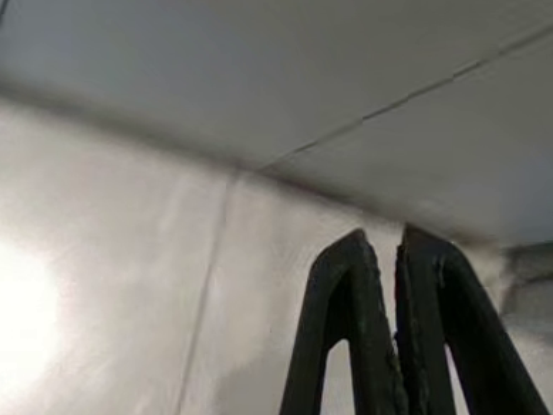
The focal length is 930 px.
How much farther pixel (x=228, y=341) is than pixel (x=532, y=33) from the camera: 46.6 cm.
The straight-line distance between the floor at (x=4, y=357) and pixel (x=103, y=245) is 16.8 cm.
The distance between the camera and the floor at (x=4, y=357) comes out to 101.3 cm.
